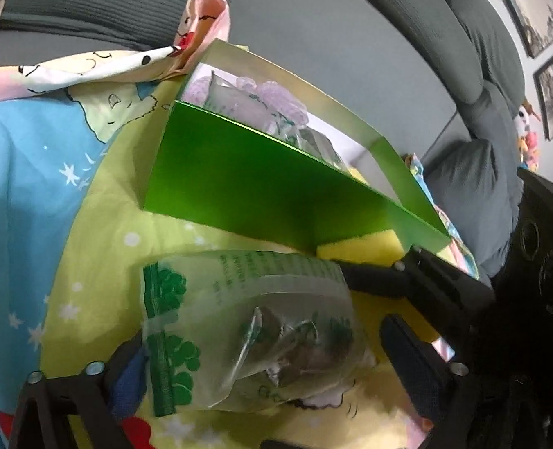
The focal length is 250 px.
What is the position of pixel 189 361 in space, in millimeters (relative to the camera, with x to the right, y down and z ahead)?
(-32, 49, 78)

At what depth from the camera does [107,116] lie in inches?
7.04

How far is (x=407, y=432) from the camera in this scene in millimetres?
135

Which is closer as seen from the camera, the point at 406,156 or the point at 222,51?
the point at 222,51

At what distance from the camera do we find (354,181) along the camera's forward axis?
0.140 m

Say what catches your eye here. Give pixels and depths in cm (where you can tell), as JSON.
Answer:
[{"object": "yellow sponge", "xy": [354, 249], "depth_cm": 18.0}, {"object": "cartoon-print sheet", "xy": [34, 208]}, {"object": "green box", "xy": [247, 184], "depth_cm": 13.4}]

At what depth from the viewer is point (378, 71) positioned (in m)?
0.514

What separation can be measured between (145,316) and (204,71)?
25.6 cm

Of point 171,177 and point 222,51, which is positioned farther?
point 222,51

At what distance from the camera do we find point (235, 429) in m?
0.089

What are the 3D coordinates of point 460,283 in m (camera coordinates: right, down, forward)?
(0.112, 0.033, 0.120)

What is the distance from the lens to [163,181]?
0.403 ft

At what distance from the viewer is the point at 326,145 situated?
0.684ft

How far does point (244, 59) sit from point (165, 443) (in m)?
0.331

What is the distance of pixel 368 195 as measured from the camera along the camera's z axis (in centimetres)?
15.0

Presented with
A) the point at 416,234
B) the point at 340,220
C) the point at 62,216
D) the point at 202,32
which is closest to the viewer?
the point at 62,216

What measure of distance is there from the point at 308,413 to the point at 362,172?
0.333 meters

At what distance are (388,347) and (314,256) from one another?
0.110 m
